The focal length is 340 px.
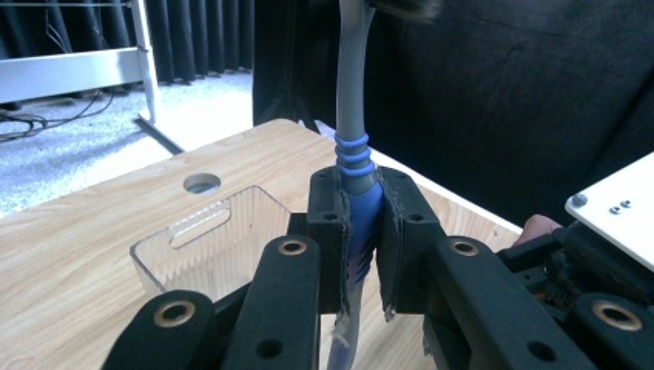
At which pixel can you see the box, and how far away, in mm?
(219, 235), 280 mm

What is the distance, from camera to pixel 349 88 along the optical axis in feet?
0.28

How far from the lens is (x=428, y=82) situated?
1.26 meters

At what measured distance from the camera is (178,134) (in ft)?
5.60

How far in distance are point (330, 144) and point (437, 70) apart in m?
0.81

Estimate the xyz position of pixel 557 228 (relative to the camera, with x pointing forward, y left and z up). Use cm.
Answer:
(22.4, -15.5, -2.9)

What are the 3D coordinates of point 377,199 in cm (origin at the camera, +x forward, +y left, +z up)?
(9.4, -1.4, -0.4)

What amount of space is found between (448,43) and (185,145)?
48.76 inches

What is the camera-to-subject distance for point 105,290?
1.036 ft

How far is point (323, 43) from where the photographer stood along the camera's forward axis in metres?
1.50

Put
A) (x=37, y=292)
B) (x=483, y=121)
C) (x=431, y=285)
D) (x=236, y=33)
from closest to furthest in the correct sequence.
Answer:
(x=431, y=285), (x=37, y=292), (x=483, y=121), (x=236, y=33)

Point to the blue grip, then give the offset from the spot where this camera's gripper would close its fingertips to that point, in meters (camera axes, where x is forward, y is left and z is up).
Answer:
[360, 204], offset (-0.021, 0.000, 0.002)

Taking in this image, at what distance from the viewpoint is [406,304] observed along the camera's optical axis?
3.22 inches

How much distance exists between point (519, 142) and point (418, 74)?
1.424ft

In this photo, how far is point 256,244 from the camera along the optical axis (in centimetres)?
31.8

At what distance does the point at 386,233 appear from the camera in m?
0.09

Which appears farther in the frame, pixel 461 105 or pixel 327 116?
pixel 327 116

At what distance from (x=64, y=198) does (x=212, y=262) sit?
26.1 centimetres

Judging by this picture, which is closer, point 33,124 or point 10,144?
point 10,144
